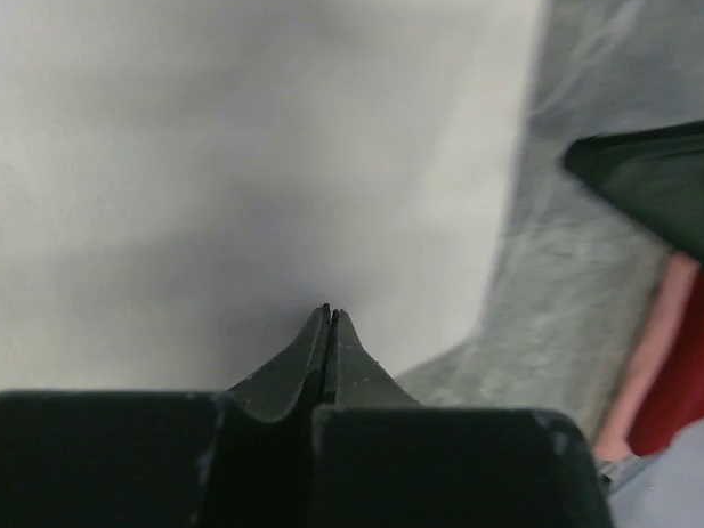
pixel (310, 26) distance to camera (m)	0.149
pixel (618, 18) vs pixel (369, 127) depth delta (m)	0.057
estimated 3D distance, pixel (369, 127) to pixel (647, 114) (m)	0.214
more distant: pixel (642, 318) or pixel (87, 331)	pixel (642, 318)
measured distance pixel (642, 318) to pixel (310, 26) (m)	0.401
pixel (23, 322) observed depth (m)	0.135
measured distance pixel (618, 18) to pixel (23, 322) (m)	0.298
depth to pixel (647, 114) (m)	0.282
